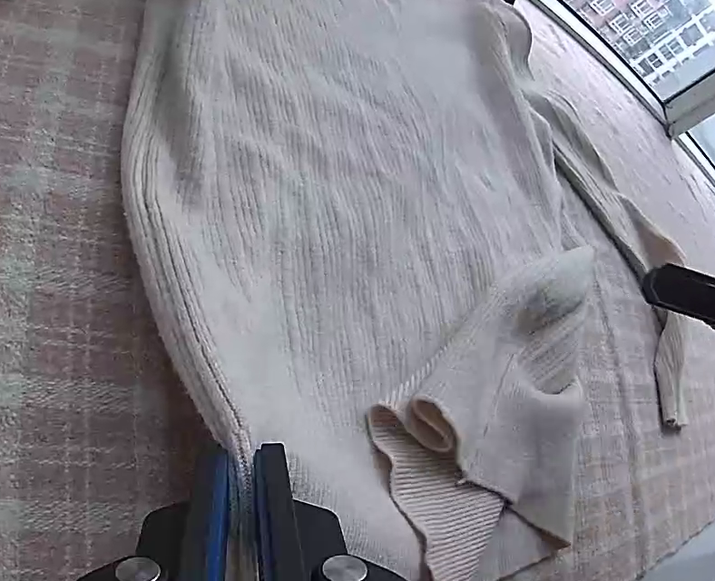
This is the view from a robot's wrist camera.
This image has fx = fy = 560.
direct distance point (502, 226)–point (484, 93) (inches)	5.4
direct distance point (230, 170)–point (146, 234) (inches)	2.4
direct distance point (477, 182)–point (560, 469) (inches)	7.1
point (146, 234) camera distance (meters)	0.164
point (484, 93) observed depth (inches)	16.3
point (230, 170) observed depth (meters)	0.215
